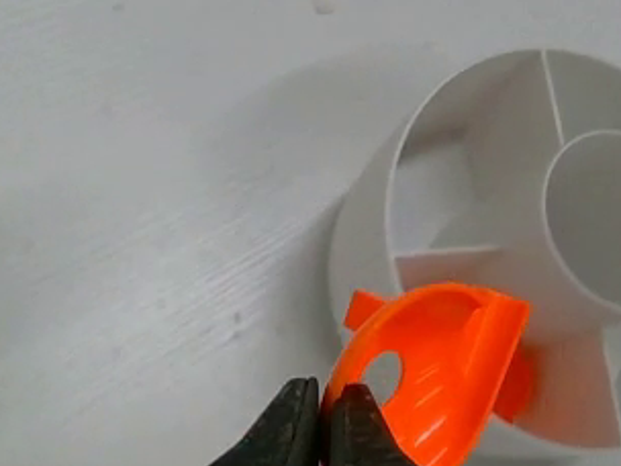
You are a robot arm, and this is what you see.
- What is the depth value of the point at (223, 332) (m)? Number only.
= 0.328
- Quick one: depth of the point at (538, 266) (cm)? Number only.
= 25.3
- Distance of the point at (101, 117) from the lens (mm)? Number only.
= 342
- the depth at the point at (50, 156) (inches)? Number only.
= 13.0
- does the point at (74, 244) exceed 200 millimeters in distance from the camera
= yes
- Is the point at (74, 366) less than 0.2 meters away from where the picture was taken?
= no
